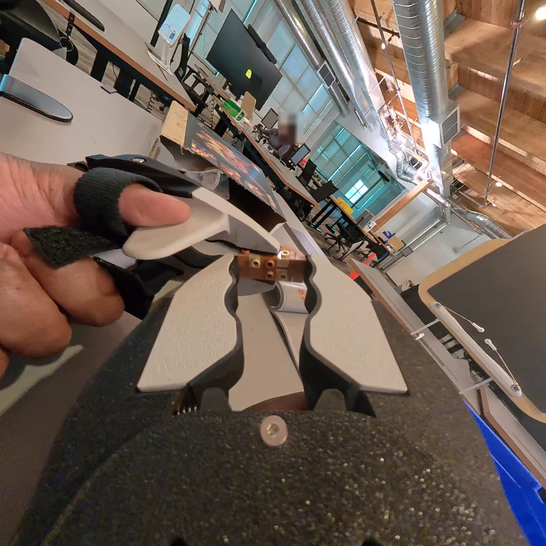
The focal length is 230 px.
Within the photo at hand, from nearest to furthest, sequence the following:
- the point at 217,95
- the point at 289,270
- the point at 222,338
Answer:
1. the point at 222,338
2. the point at 289,270
3. the point at 217,95

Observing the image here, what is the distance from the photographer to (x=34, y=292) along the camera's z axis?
3.74 inches

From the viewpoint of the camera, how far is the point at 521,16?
189.4cm

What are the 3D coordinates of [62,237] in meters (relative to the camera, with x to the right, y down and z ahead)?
(-0.089, -0.015, 0.097)

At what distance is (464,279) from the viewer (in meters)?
0.54

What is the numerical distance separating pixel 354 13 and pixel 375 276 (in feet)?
17.03

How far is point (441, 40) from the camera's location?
8.569 feet

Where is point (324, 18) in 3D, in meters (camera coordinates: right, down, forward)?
(0.950, -4.735, 4.264)

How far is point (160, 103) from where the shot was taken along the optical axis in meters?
3.27

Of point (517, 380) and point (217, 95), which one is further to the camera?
point (217, 95)

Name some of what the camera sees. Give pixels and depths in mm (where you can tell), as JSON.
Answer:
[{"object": "curled booklet", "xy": [291, 298], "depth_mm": 354}, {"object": "dark wood-rimmed board", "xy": [487, 310], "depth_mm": 501}, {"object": "picture box", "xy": [224, 153]}]

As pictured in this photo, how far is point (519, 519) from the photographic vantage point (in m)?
0.31

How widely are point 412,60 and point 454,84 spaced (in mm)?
1674

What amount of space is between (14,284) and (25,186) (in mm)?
44

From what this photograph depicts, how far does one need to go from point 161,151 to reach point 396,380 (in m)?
0.39

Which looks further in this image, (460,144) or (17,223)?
(460,144)

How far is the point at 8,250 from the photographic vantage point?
96 mm

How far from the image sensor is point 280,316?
13.94 inches
